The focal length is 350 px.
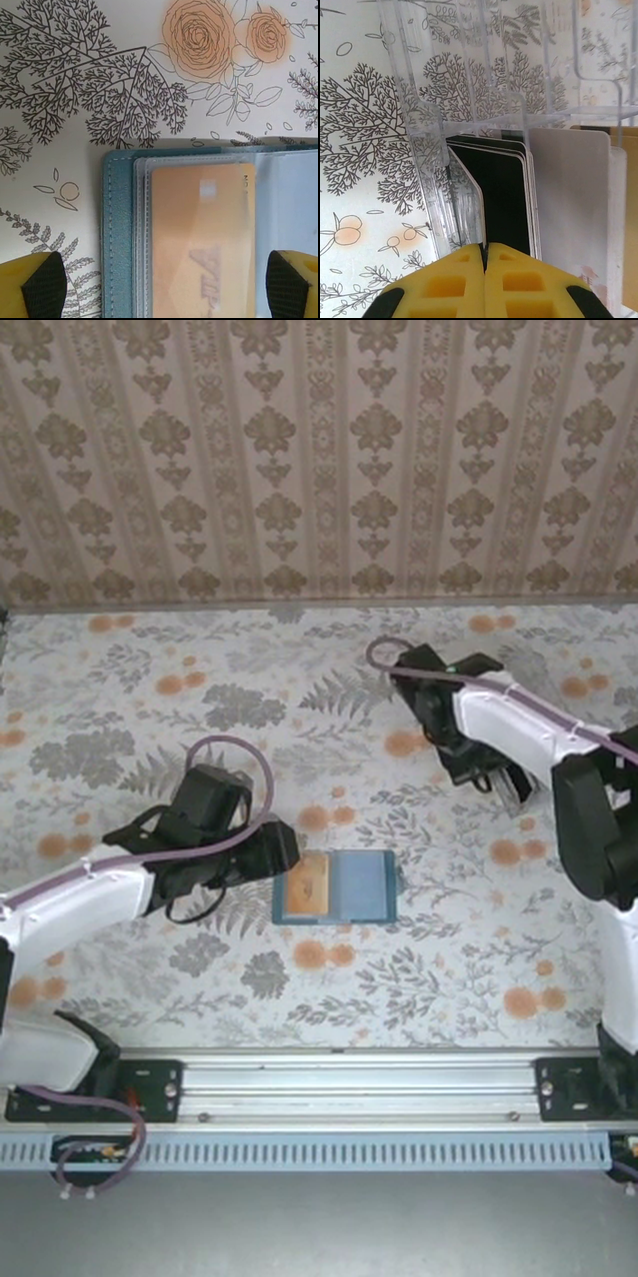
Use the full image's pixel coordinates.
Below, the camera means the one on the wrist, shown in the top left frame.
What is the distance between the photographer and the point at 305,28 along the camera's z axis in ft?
0.627

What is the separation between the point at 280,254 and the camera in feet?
0.282

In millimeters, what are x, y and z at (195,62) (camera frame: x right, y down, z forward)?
(17, -45, 161)

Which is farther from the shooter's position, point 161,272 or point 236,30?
point 236,30

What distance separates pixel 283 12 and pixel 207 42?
0.175ft

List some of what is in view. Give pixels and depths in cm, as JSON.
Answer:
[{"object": "tan-yellow credit card", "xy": [200, 236], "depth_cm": 15.2}, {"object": "teal card holder", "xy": [117, 265], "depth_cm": 14.2}]

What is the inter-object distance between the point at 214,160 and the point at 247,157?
1.7 cm

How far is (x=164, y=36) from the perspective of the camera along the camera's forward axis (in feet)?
0.501

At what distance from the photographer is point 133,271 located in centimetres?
14.3

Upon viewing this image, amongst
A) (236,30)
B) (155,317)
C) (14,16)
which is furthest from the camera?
(236,30)

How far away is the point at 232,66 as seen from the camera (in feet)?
0.559

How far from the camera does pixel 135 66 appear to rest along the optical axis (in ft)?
0.485

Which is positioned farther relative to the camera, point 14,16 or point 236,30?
point 236,30

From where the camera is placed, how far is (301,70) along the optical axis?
0.628ft

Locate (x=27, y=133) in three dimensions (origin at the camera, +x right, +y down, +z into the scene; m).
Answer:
(-0.049, -0.010, 0.130)

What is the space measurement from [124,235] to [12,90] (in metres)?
0.069

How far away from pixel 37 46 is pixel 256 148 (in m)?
0.112

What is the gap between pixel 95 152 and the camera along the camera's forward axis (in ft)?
0.467
